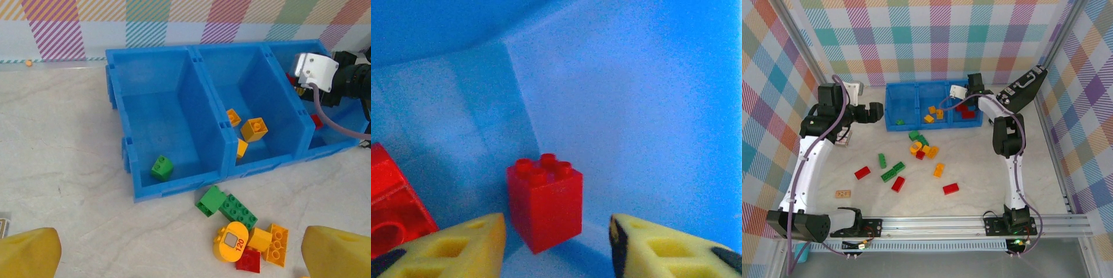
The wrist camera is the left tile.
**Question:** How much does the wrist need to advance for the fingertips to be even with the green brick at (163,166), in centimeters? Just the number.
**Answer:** 28.7

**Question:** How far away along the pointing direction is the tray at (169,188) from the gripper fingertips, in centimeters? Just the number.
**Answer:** 23.8

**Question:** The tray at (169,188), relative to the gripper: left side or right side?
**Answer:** left

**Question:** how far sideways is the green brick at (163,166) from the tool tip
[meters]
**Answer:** 0.026 to the left

